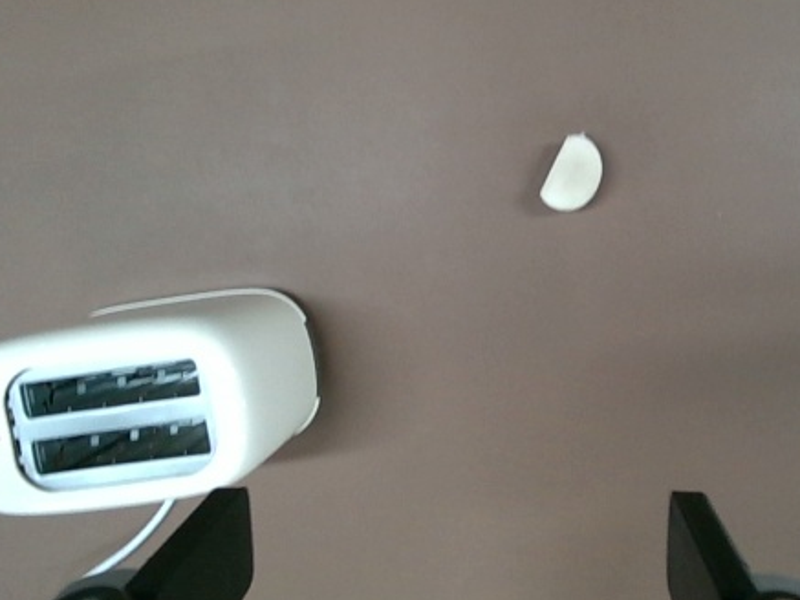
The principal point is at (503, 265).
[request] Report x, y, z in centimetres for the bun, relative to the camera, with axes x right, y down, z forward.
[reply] (5.8, -7.5, 58.7)
